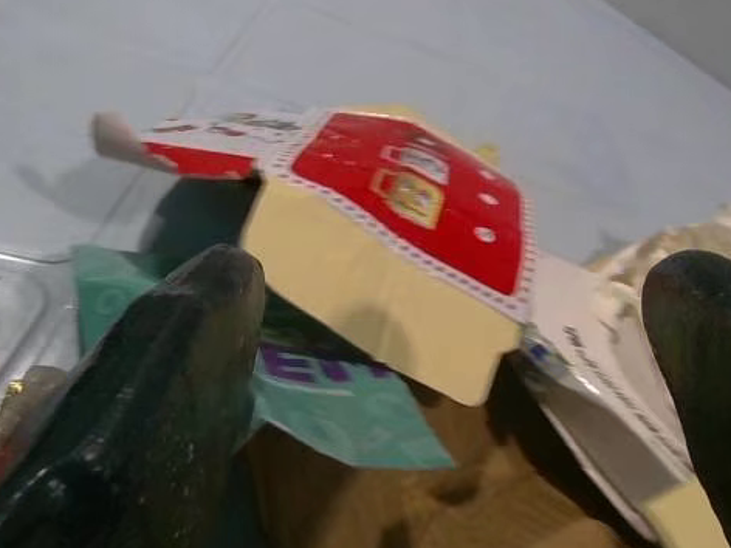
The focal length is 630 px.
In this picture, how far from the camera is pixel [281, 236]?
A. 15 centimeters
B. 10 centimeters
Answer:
A
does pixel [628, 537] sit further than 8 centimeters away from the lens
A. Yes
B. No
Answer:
A
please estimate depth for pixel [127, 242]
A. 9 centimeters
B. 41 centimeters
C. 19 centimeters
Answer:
C
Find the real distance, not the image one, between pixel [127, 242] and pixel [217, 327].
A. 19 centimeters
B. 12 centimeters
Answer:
B
